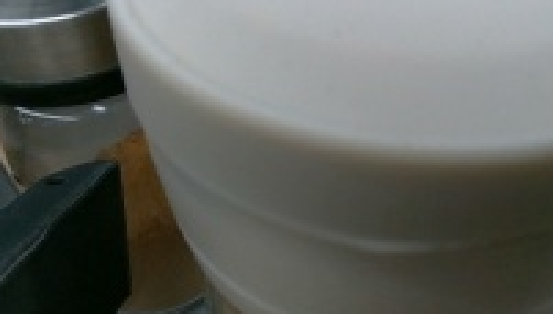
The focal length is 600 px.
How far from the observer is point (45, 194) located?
0.267 feet

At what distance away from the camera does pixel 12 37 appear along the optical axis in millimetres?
113

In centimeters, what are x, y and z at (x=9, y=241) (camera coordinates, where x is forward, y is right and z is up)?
(7.1, -3.0, -1.0)

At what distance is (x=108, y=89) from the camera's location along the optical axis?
0.124 meters

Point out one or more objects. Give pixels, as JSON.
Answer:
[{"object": "white lid", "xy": [425, 92]}]

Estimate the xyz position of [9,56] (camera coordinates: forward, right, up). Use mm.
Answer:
(116, -50, 19)

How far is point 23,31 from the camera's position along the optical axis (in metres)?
0.113

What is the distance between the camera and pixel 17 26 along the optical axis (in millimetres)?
112

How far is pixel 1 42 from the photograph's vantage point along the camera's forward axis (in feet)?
0.375

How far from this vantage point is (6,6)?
115mm

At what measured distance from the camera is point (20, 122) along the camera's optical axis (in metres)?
0.127
